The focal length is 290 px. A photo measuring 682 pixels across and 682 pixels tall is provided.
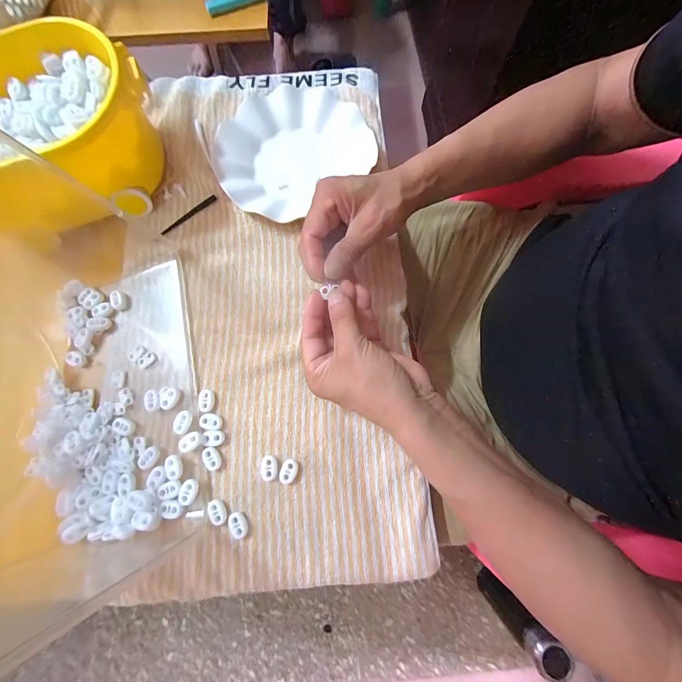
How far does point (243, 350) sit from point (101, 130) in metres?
0.234

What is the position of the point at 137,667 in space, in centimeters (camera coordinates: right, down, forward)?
(-47.5, 76.2, 68.5)

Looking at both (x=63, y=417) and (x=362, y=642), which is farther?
(x=362, y=642)

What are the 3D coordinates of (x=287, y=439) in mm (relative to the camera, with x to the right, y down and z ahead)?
(-53, 97, 290)

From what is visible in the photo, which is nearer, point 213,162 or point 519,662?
point 213,162

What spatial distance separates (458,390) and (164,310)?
0.366m

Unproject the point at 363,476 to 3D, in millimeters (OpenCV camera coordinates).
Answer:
(22, 130, 282)

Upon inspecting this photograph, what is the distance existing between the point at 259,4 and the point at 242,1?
0.081 ft

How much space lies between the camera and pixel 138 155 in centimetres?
30.2

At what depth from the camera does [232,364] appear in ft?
1.012

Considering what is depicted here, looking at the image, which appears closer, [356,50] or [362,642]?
[362,642]

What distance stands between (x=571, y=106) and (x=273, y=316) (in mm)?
349

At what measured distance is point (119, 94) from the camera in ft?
0.875

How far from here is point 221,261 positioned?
0.335m

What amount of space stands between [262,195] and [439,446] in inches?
12.75

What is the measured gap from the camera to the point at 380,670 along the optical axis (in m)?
0.650

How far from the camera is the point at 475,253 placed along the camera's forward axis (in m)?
0.394

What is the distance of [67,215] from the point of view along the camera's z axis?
13.00 inches

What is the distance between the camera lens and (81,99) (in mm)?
294

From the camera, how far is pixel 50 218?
0.327 metres

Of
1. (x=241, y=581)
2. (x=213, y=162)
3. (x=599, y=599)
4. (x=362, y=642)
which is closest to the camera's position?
(x=599, y=599)

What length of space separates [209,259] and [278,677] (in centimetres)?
91.6

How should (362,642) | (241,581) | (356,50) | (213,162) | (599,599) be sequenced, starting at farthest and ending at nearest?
(356,50), (362,642), (213,162), (241,581), (599,599)
